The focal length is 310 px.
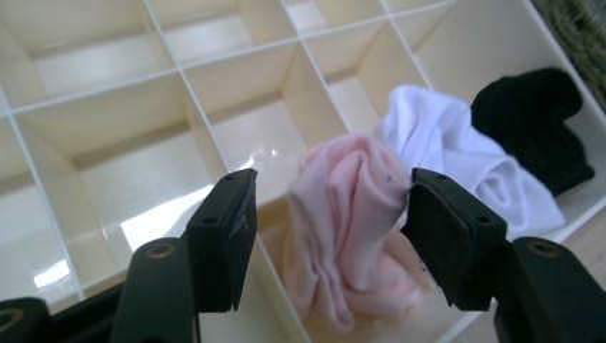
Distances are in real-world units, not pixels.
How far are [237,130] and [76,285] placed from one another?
10.3cm

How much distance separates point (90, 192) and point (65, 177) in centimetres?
2.1

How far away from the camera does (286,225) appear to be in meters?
0.17

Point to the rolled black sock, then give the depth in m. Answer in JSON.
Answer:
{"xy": [533, 125], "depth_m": 0.156}

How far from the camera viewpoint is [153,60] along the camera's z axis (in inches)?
6.69

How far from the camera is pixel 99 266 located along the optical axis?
11.8 cm

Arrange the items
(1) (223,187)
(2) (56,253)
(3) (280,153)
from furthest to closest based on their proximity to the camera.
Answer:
(3) (280,153), (2) (56,253), (1) (223,187)

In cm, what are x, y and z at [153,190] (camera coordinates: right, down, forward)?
(-7.4, 0.9, 15.3)

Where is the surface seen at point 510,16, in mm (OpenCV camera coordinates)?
(112, -84, 167)

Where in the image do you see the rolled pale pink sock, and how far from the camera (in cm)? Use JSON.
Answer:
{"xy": [350, 229], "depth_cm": 9.5}

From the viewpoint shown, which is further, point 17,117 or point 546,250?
point 17,117

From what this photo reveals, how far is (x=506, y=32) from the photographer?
6.74 inches

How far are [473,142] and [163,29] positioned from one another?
0.18 m

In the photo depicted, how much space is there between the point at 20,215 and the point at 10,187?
0.043 feet

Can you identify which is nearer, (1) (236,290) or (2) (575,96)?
(1) (236,290)

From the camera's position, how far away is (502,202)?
0.13 metres

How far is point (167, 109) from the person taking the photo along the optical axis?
14.7 centimetres

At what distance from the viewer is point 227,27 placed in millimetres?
189

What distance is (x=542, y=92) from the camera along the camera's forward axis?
15.4 centimetres

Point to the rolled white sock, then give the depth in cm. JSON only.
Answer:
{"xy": [458, 153], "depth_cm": 14.8}
